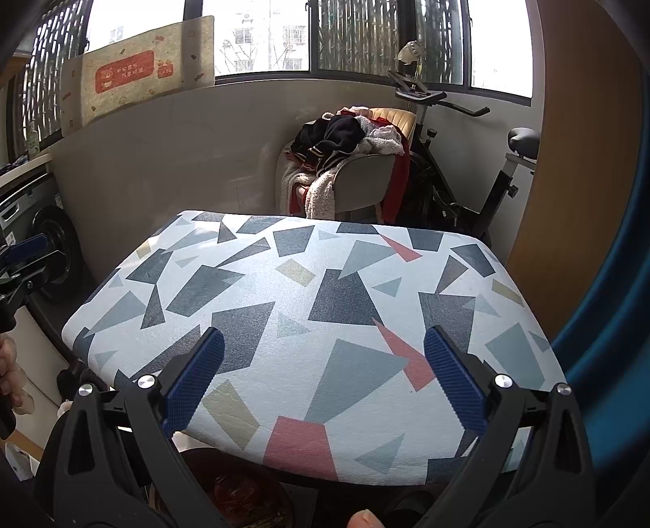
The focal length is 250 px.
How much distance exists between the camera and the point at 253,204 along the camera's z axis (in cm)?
139.8

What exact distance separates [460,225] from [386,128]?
1.837ft

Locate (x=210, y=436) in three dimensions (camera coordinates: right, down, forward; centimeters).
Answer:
(-13.8, 21.2, 22.1)

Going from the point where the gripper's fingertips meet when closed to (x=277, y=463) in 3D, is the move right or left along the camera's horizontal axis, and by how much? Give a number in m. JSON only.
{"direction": "left", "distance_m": 0.054}

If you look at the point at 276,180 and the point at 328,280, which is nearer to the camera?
the point at 328,280

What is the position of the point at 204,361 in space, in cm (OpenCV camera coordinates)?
(-5.0, 4.2, 8.9)

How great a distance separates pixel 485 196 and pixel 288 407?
4.402 ft

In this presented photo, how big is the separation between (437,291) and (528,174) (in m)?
0.948

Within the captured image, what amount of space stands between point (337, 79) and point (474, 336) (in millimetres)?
1599

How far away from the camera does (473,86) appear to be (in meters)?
1.061

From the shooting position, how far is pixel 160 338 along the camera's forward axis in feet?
1.095

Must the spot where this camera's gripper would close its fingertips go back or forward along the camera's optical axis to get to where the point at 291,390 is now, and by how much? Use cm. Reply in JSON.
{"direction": "forward", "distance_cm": 15.4}

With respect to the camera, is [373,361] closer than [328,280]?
Yes

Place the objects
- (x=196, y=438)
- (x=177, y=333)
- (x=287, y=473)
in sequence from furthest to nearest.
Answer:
(x=177, y=333) > (x=196, y=438) > (x=287, y=473)

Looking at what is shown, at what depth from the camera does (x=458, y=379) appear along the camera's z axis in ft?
0.249

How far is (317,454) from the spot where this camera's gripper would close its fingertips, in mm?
195

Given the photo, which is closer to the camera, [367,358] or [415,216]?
[367,358]

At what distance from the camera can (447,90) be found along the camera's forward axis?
1.228 m

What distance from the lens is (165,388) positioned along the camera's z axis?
63 mm

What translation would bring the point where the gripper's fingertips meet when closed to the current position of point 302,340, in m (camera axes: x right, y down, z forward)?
(-0.035, 0.080, 0.223)

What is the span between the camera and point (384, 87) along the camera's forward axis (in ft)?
4.283

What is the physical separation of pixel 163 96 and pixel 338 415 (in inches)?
60.18

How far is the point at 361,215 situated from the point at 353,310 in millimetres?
868

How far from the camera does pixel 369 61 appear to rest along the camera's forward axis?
130.6 cm

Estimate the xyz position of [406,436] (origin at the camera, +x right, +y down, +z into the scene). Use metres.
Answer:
(0.093, 0.201, 0.223)

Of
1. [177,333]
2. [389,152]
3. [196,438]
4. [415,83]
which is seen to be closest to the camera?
[196,438]

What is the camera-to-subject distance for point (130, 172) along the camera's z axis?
0.966 meters
